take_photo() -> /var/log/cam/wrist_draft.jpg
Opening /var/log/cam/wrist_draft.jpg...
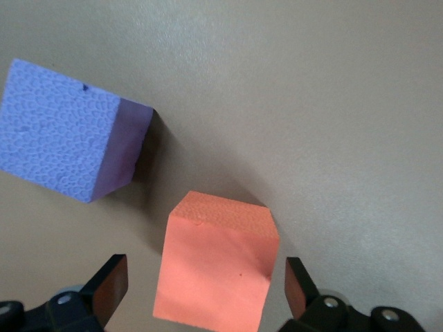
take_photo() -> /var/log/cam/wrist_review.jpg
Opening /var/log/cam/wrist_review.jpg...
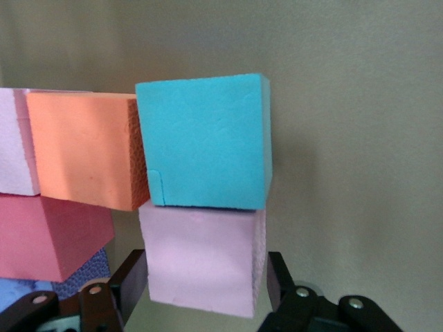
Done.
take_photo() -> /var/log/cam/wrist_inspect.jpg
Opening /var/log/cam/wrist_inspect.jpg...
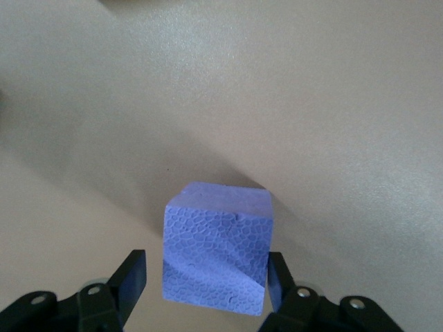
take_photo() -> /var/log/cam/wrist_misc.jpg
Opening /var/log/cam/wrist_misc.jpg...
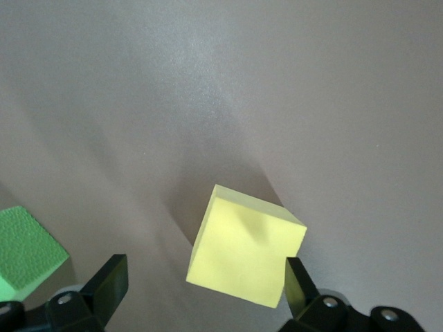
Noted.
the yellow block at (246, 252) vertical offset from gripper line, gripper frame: up by 0.7 centimeters
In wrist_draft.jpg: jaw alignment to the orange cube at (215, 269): right by 0.6 centimeters, up by 1.0 centimeters
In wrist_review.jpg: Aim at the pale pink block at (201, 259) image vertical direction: up
